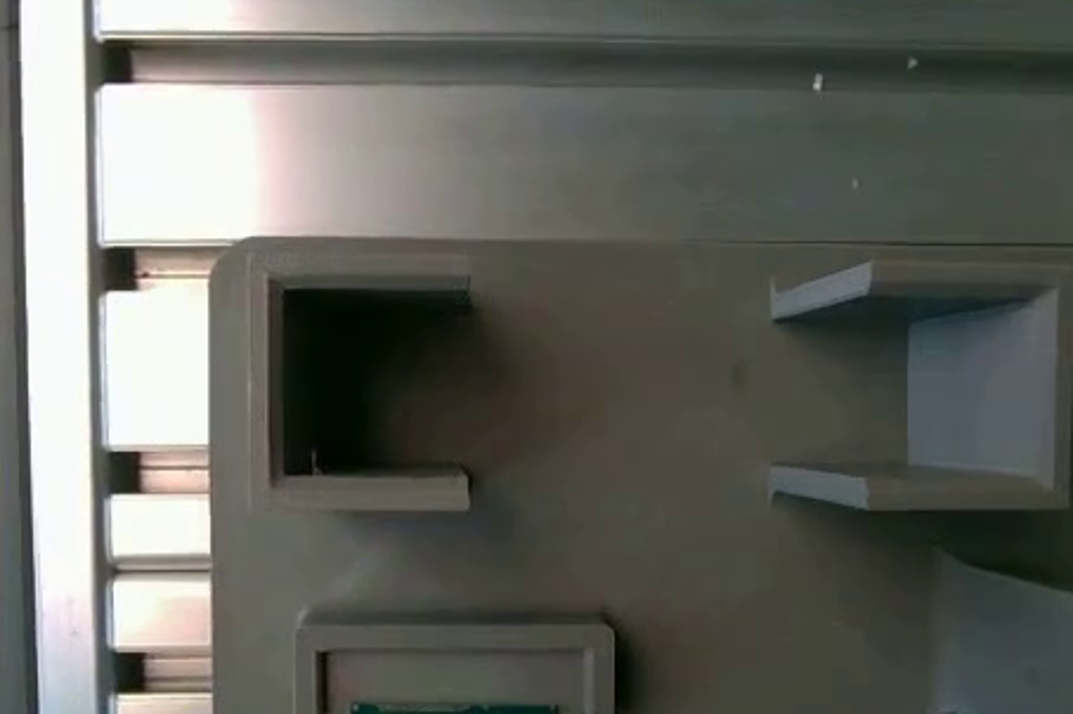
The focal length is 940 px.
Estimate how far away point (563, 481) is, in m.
0.180
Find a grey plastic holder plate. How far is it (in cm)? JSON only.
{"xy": [355, 658], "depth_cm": 17.1}
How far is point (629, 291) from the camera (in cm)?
17.9
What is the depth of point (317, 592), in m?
0.179
